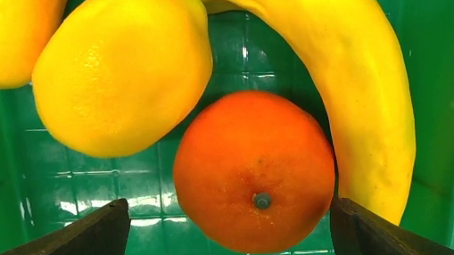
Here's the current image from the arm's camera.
Loading items starting from the right side of the image, is the orange fruit located at x=254, y=166 loaded before or after the yellow fruit located at x=123, y=69? before
If fog creeps into the image from the top edge, which of the yellow fruit located at x=123, y=69 or the orange fruit located at x=254, y=166 is swallowed first? the yellow fruit
Is the orange fruit located at x=254, y=166's center x pixel coordinate greater than the yellow fruit located at x=123, y=69's? yes
